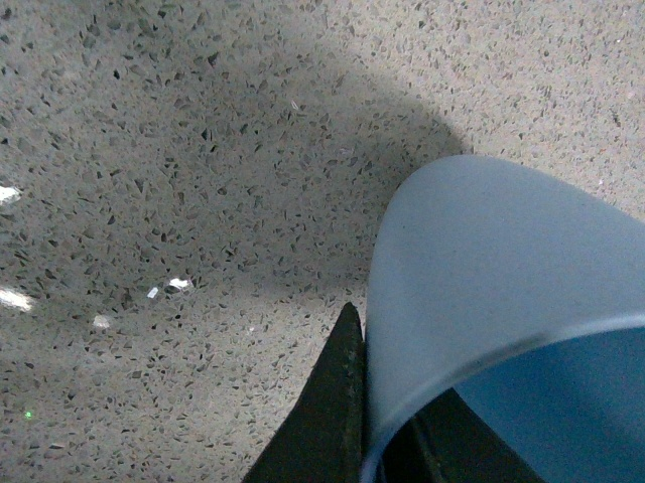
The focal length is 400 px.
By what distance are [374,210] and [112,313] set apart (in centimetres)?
9.3

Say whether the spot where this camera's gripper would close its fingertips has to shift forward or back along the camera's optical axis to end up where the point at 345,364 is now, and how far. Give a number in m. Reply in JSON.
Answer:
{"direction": "back", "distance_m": 0.027}

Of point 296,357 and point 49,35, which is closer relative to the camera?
point 49,35

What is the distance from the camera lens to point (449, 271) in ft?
0.247

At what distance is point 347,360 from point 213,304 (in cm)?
6.7

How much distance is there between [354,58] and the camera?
129 millimetres

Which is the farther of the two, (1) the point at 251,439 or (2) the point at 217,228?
(1) the point at 251,439

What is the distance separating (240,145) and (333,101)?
0.034 meters

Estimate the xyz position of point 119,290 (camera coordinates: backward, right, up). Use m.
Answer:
(-0.115, -0.058, -0.012)

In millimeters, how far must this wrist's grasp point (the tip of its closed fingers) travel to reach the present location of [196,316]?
57

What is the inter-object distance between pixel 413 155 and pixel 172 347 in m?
0.108

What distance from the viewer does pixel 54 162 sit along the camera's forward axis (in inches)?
3.88

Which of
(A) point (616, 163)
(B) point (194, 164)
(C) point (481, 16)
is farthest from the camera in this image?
(A) point (616, 163)

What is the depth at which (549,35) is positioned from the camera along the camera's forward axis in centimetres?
16.7

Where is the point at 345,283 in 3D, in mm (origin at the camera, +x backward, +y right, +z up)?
(-153, 9, -14)

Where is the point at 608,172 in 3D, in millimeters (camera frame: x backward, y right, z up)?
(-218, 156, 41)

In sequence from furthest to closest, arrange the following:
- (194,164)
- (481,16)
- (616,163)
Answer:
(616,163) → (481,16) → (194,164)

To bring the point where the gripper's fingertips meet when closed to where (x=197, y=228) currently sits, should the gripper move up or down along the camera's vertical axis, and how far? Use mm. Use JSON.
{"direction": "up", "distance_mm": 24}

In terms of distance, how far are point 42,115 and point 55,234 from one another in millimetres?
30

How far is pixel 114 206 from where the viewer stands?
0.353 ft

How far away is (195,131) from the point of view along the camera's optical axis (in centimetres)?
11.2

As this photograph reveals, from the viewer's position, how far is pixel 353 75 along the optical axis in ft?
0.426

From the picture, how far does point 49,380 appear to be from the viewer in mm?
113

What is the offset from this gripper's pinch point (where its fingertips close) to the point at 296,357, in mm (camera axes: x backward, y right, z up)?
(-50, -20, -23)

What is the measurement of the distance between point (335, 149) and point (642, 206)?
225mm

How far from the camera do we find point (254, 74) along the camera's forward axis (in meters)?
0.115
